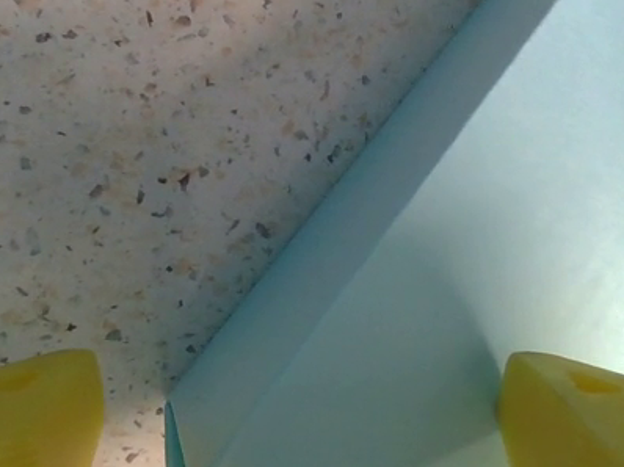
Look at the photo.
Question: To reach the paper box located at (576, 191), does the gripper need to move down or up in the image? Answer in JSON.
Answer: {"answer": "up"}

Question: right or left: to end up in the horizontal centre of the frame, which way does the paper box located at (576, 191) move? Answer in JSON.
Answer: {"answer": "left"}

